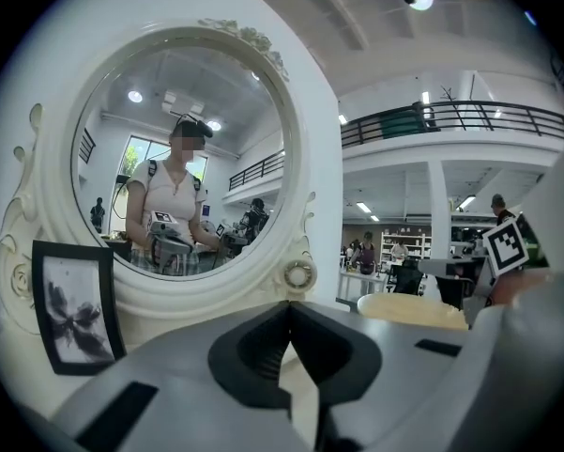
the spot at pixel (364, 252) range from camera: 252.5 cm
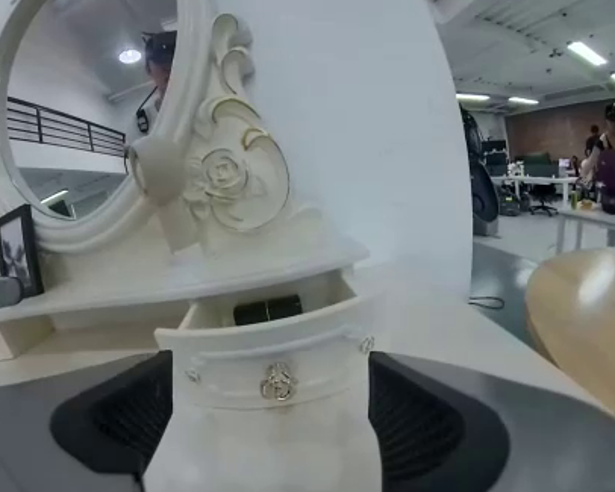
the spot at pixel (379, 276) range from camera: 36.1 cm
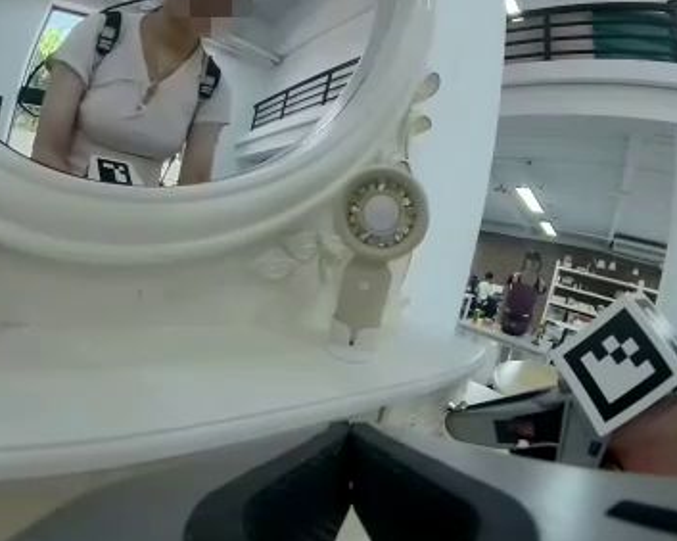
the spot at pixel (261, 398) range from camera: 14.8 cm
